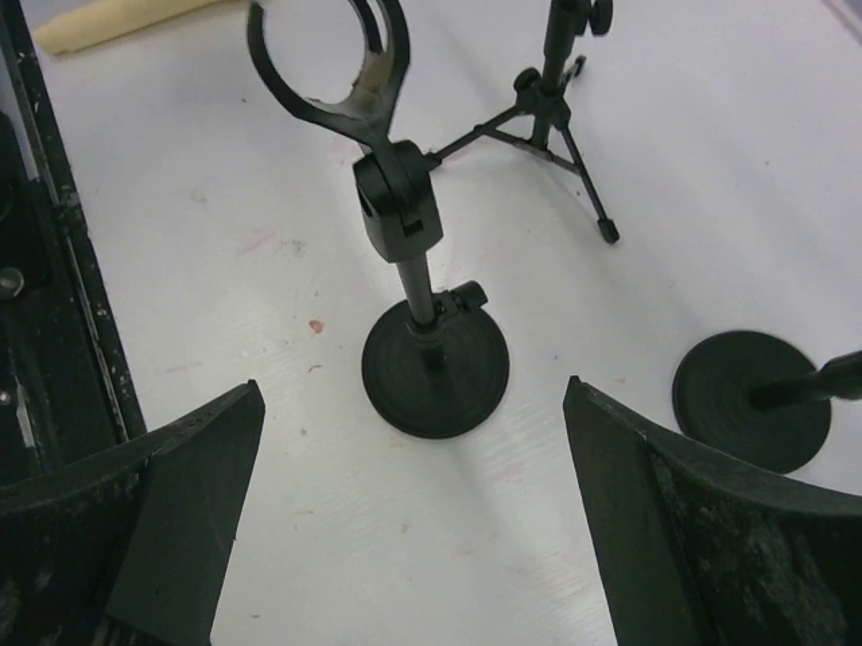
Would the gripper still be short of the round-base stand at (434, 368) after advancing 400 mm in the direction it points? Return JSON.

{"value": false}

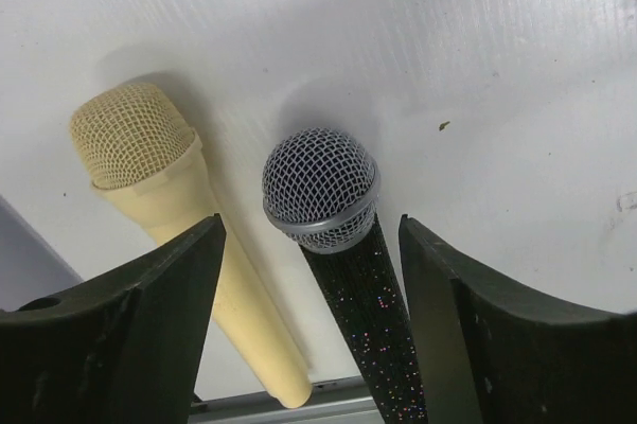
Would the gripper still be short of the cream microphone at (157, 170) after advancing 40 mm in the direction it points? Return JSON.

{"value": false}

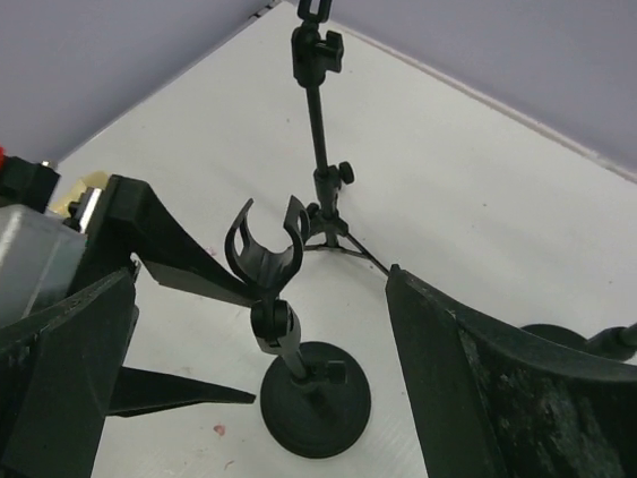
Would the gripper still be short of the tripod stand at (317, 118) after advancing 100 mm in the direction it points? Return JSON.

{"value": true}

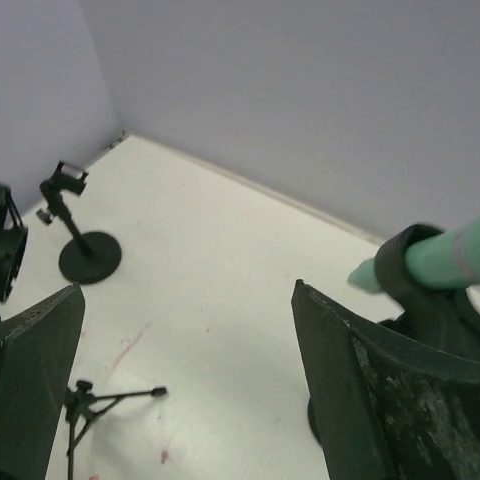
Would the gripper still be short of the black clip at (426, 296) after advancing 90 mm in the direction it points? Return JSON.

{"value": false}

